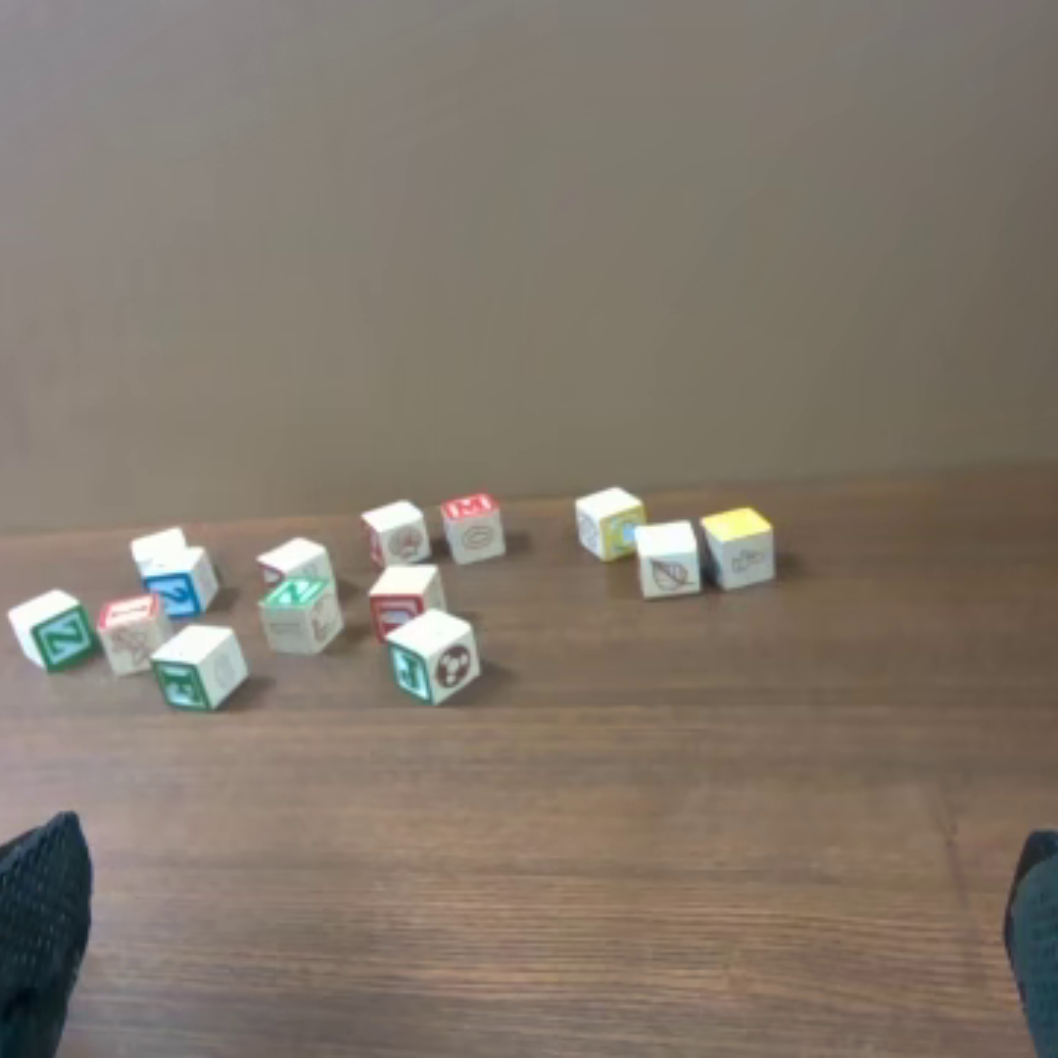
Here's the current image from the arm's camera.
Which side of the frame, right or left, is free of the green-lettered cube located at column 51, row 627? right
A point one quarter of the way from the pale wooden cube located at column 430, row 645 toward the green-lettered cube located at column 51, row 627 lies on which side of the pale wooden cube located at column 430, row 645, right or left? left
